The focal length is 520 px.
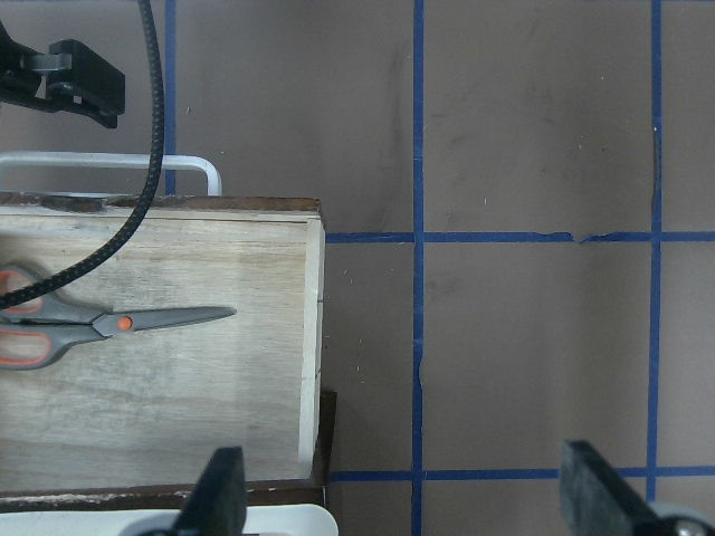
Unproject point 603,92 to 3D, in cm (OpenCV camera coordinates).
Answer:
(24.2, -17.6, 51.2)

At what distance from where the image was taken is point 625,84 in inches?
20.17

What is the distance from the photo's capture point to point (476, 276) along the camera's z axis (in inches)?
20.30

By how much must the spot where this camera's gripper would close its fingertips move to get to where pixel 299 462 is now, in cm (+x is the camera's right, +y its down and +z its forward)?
(-5.1, 6.9, 18.1)

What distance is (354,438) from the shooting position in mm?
518

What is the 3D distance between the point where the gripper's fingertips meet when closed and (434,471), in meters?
0.393

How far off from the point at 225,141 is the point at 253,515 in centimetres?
34.6

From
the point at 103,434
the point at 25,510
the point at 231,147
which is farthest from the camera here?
the point at 231,147

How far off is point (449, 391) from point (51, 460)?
34.6 centimetres

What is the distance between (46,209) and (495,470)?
457 millimetres

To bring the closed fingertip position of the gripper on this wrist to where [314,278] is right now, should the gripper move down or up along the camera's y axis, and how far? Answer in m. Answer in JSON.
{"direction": "up", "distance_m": 0.052}

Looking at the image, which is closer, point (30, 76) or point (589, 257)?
point (30, 76)

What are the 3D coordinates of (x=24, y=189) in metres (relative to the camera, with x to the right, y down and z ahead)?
(-0.326, -0.079, 0.503)

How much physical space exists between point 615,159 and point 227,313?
40.0cm

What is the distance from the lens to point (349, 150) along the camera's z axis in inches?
20.05

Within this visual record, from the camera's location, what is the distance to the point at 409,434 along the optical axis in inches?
20.43

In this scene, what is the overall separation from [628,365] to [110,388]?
1.563ft

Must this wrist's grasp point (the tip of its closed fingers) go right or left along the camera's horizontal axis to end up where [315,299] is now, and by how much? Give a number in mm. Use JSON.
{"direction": "left", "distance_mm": 41}

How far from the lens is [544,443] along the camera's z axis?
0.522 meters

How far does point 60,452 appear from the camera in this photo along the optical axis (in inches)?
15.13

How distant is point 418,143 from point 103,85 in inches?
11.20

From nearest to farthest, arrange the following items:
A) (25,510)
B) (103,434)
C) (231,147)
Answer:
(25,510) → (103,434) → (231,147)

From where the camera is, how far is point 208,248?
15.61 inches

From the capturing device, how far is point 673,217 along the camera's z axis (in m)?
0.517

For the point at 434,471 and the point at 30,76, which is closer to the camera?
the point at 30,76

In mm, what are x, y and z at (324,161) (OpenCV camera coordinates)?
(-34, -107, 509)

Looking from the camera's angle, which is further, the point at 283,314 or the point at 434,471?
the point at 434,471
